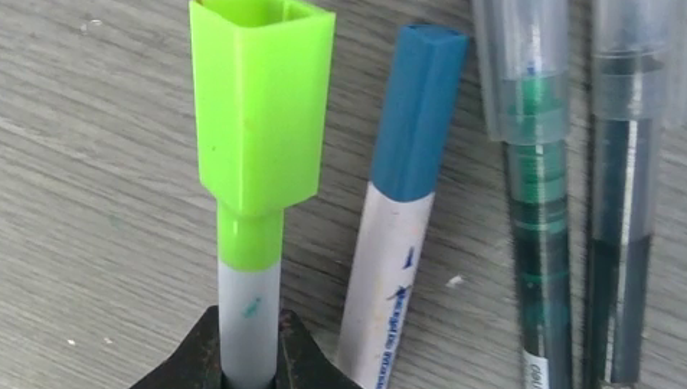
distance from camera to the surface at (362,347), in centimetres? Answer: 13.6
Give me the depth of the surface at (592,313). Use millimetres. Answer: 127
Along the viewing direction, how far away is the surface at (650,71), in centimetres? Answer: 11.1
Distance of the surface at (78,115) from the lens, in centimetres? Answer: 13.4
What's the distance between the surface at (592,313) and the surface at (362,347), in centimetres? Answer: 4.6
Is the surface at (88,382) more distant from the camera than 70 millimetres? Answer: Yes
